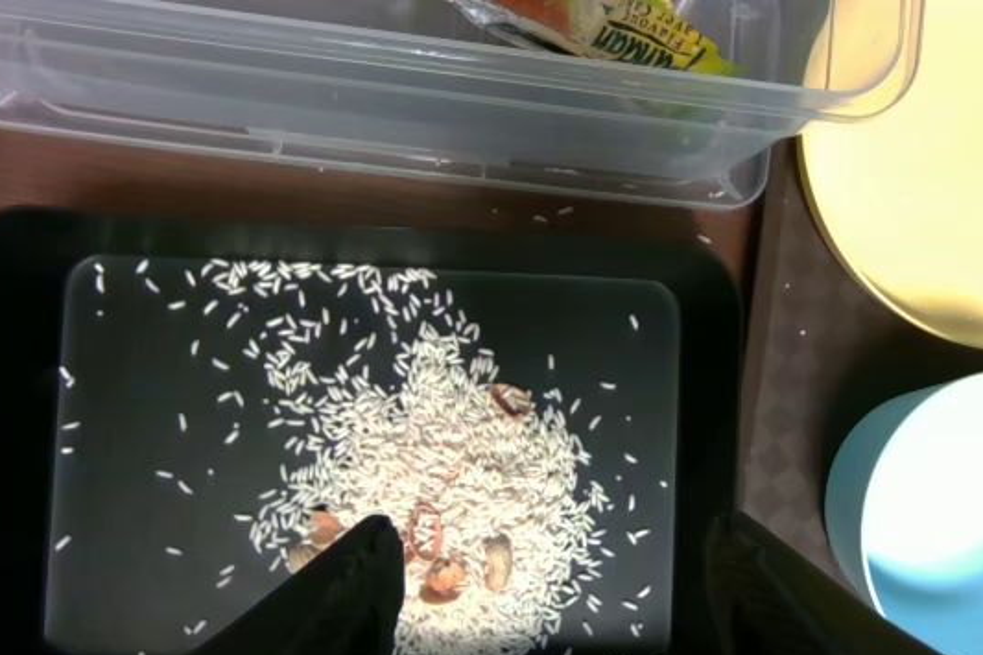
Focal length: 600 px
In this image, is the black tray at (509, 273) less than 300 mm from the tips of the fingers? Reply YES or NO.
YES
